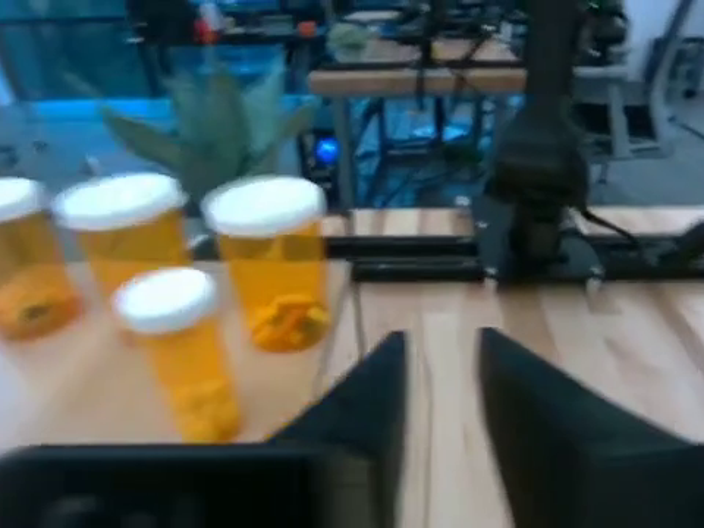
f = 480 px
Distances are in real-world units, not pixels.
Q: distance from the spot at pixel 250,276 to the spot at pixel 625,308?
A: approx 0.4 m
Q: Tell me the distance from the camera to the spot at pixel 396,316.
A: Somewhere near 0.5 m.
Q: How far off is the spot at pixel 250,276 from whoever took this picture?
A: 0.2 m.
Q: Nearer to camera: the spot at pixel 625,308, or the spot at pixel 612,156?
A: The spot at pixel 625,308, it seems.
